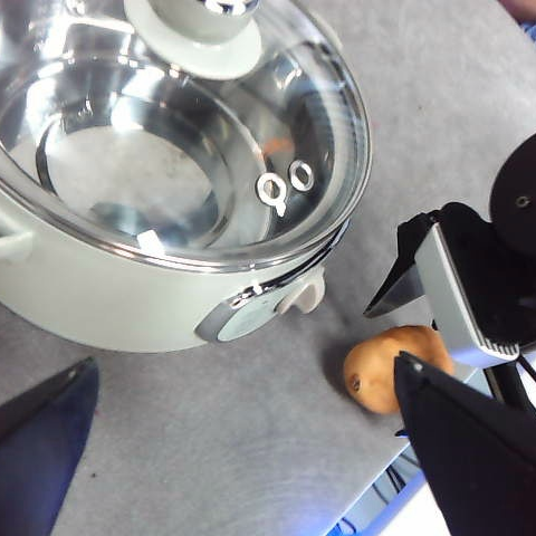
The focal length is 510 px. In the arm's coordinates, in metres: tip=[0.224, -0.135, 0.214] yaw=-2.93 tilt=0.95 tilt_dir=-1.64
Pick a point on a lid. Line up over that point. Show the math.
Lid: pixel (187, 134)
Going straight down, the gripper lands at: (119, 485)
Offset right in the picture ≈ 0.015 m
Offset up in the picture ≈ 0.252 m
Picture right, in the arm's axes = (cos(yaw), sin(yaw)) = (cos(-2.93), sin(-2.93)) = (-0.978, -0.210)
Picture up, in the arm's axes = (-sin(yaw), cos(yaw)) = (0.210, -0.978)
Move = offset right * picture right + offset up * picture up = 0.015 * (-0.978, -0.210) + 0.252 * (0.210, -0.978) = (0.038, -0.250) m
Goal = tip + move = (0.224, -0.135) + (0.038, -0.250) = (0.262, -0.385) m
Distance to move = sqrt(0.038^2 + (-0.250)^2) = 0.253 m
Already lined up (within 0.02 m)? 0.253 >= 0.02, so no
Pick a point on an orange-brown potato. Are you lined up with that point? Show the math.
Orange-brown potato: pixel (367, 369)
Going straight down, the gripper lands at: (119, 485)
Offset right in the picture ≈ 0.164 m
Offset up in the picture ≈ 0.080 m
Picture right, in the arm's axes = (cos(yaw), sin(yaw)) = (cos(-2.93), sin(-2.93)) = (-0.978, -0.210)
Picture up, in the arm's axes = (-sin(yaw), cos(yaw)) = (0.210, -0.978)
Move = offset right * picture right + offset up * picture up = 0.164 * (-0.978, -0.210) + 0.080 * (0.210, -0.978) = (-0.144, -0.113) m
Goal = tip + move = (0.224, -0.135) + (-0.144, -0.113) = (0.080, -0.248) m
Distance to move = sqrt((-0.144)^2 + (-0.113)^2) = 0.183 m
Lined up (within 0.02 m)? 0.183 >= 0.02, so no
